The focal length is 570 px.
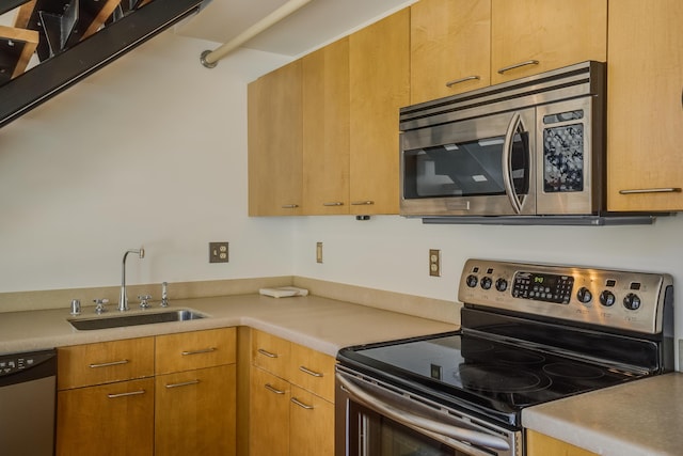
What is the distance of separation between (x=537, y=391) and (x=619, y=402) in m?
0.19

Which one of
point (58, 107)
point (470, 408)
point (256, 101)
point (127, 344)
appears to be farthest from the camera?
point (256, 101)

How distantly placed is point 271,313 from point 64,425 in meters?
0.92

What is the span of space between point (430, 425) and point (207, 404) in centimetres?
134

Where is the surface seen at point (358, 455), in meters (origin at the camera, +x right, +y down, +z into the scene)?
(0.05, 0.72, 1.82)

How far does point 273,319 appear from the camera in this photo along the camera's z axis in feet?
7.97

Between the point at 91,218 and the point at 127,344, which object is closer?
the point at 127,344

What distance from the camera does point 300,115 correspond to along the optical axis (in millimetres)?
2826

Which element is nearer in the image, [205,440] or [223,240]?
[205,440]

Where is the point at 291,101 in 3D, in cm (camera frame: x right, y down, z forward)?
(-25, -64, 289)

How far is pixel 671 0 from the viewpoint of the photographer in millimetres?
1329

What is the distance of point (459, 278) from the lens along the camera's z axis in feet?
7.52

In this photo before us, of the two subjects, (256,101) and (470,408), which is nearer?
(470,408)

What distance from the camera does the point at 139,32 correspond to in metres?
2.28

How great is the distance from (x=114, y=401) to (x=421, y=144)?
5.11 ft

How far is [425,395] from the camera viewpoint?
60.1 inches

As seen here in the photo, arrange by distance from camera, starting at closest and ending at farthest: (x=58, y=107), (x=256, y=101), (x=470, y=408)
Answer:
(x=470, y=408) < (x=58, y=107) < (x=256, y=101)

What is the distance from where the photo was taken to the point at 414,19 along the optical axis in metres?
2.09

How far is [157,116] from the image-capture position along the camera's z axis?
118 inches

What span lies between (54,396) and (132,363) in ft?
0.99

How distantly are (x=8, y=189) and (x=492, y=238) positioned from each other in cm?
216

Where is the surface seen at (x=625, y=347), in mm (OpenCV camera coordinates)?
(796, 335, 1598)

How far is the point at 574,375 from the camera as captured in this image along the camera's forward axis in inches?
62.2
